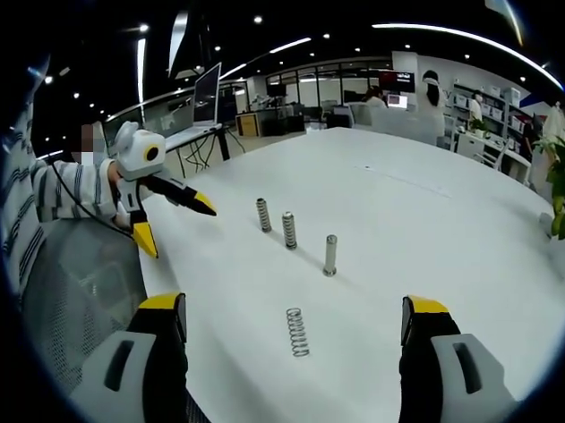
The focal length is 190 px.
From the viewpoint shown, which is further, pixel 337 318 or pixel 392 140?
pixel 392 140

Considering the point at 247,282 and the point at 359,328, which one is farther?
the point at 247,282

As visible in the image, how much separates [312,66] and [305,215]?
6.181m

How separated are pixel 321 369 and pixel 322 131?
1.104m

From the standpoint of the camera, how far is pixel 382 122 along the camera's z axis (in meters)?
1.030

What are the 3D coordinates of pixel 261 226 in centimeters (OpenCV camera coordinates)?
(-3.8, 2.6, 32.9)

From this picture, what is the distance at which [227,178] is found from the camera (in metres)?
0.552

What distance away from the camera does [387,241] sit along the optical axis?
10.05 inches

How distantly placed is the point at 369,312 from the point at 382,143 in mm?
805

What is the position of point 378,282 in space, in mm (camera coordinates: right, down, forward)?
(118, 87, 201)

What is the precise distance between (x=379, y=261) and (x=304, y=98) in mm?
6153

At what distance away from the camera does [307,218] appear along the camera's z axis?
33.1 cm

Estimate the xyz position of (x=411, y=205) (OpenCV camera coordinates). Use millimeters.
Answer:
(264, -14, 324)

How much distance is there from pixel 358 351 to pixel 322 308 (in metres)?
0.065

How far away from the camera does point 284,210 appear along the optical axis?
362mm

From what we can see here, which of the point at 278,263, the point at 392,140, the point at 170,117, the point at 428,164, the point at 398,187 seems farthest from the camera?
the point at 170,117

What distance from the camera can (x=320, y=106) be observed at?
4.913m

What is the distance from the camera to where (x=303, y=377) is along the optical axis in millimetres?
123

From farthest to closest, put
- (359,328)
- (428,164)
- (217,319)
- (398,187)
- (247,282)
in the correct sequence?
1. (428,164)
2. (398,187)
3. (247,282)
4. (217,319)
5. (359,328)

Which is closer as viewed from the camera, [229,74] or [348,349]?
[348,349]

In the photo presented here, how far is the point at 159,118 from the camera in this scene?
14.552 ft

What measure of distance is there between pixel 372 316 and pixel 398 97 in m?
3.671

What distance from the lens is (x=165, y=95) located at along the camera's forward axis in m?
4.251
